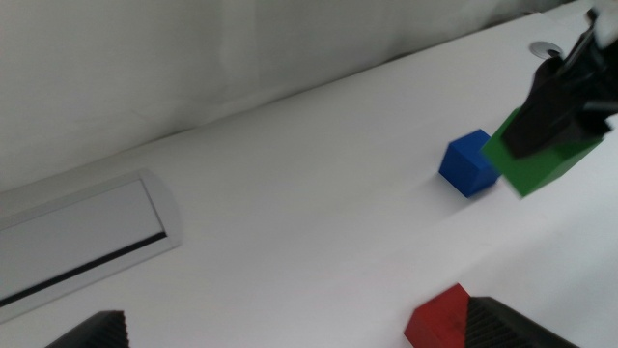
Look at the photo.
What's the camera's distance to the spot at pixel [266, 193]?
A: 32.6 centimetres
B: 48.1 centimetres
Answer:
B
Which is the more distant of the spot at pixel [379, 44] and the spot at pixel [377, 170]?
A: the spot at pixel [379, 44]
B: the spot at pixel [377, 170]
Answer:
A
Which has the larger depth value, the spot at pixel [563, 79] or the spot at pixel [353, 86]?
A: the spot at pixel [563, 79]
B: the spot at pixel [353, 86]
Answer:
B
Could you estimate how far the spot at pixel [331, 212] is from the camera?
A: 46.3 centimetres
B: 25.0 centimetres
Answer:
A
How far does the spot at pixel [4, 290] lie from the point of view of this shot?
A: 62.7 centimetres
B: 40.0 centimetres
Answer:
B
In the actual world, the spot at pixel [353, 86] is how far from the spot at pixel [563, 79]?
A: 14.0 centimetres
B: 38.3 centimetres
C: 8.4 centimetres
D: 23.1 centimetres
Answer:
B
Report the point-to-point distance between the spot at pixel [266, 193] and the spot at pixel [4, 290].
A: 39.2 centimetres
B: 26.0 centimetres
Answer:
B
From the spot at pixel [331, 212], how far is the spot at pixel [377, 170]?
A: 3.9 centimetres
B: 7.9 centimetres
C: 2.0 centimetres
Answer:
B
